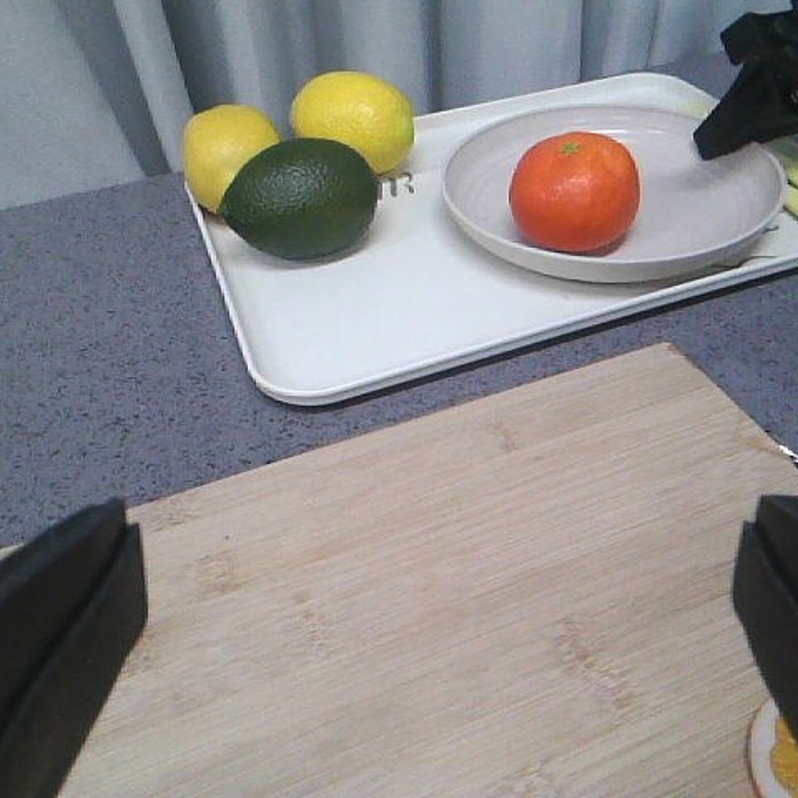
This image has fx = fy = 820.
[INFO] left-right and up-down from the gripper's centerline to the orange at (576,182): right by 8 cm; up by 1 cm
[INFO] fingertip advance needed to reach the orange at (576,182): 34 cm
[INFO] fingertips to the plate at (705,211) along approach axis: 39 cm
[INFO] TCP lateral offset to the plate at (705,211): right by 17 cm
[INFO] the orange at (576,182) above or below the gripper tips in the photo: above
